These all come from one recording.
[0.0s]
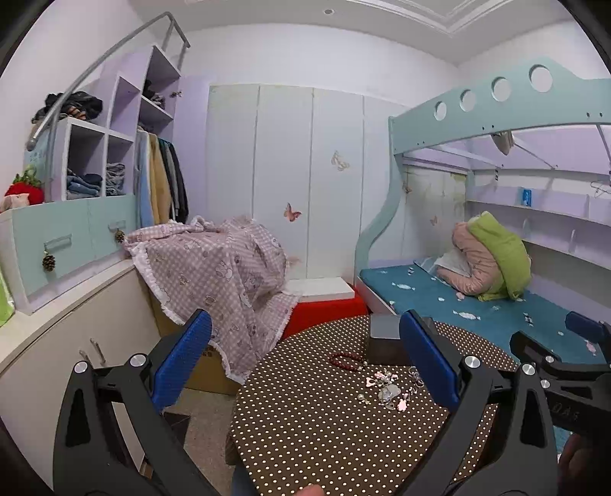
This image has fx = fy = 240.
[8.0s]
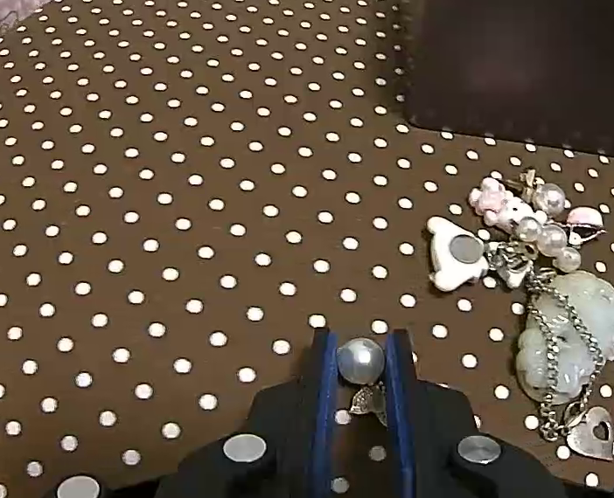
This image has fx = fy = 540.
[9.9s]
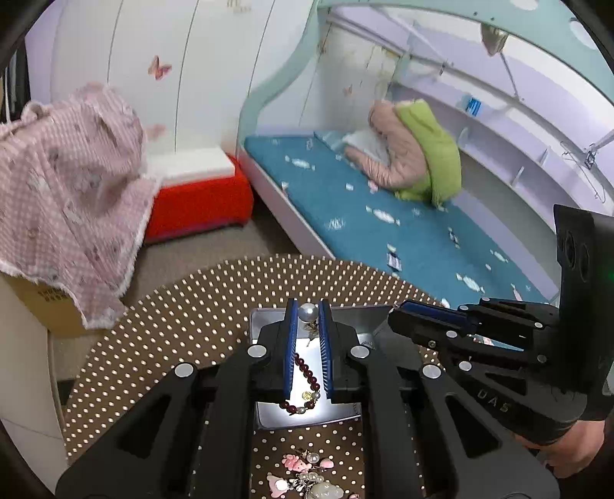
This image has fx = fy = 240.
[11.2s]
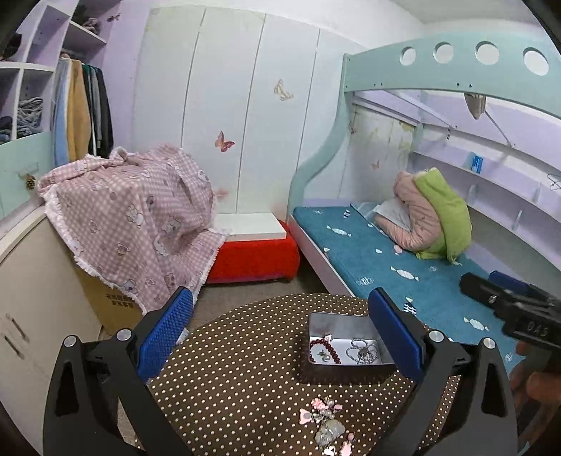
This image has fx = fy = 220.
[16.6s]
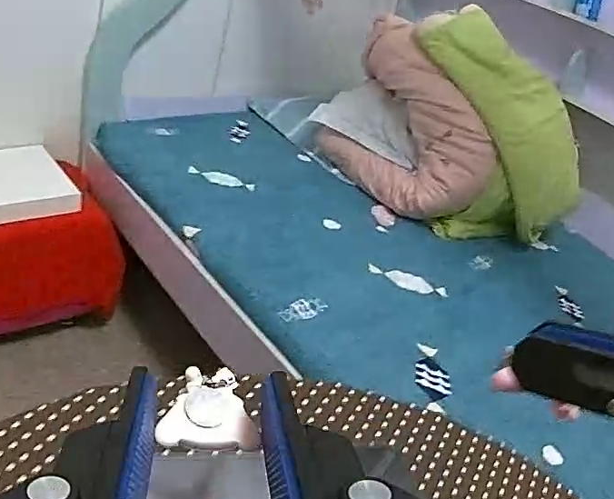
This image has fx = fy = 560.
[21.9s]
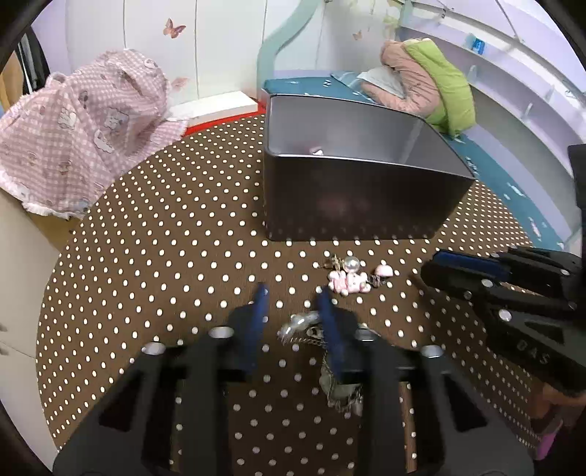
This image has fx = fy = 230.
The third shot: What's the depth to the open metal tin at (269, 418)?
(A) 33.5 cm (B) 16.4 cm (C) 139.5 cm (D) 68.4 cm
B

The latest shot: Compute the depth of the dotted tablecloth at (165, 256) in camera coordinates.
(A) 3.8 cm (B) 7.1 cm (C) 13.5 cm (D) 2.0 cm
C

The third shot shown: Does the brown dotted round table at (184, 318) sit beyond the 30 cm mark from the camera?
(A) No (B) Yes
A

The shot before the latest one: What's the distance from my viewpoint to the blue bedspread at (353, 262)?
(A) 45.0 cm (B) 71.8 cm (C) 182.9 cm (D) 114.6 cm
D

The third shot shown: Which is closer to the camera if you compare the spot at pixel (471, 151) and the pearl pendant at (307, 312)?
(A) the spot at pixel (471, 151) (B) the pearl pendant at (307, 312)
B

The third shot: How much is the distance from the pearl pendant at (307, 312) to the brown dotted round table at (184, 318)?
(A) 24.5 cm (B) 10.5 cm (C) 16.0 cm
C

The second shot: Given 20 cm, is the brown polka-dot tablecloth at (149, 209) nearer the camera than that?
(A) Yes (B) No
A

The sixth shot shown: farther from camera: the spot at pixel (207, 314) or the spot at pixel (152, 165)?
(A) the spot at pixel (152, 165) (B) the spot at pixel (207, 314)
A

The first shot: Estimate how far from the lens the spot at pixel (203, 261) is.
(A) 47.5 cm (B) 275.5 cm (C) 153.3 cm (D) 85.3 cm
D

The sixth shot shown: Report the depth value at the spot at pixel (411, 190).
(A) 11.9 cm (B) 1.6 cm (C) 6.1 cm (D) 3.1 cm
A

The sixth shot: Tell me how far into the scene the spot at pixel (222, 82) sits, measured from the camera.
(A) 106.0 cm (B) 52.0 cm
A

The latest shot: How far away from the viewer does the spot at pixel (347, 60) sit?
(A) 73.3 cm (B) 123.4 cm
B

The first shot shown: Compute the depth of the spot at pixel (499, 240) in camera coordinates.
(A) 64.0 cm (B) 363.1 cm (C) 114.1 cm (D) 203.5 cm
C

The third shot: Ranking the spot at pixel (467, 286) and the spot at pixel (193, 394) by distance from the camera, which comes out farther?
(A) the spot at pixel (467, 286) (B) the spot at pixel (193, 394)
A

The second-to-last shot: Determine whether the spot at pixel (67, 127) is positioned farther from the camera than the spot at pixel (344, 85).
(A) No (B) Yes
A

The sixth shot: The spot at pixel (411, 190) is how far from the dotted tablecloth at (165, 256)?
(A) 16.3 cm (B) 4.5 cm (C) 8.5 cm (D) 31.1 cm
A

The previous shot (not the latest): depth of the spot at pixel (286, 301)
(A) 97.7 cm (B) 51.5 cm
A

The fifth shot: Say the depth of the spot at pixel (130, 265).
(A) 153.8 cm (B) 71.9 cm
A

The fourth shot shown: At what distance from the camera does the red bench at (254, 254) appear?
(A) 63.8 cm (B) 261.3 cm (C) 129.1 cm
C

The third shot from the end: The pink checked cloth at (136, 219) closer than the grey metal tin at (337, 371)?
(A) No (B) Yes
A

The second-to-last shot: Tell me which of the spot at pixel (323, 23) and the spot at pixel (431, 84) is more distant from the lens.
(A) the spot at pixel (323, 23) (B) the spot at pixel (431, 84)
A

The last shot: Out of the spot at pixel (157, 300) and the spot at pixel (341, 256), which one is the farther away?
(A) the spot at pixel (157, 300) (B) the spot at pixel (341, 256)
B

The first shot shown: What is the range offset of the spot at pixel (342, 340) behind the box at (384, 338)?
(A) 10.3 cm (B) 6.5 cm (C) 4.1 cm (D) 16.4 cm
A

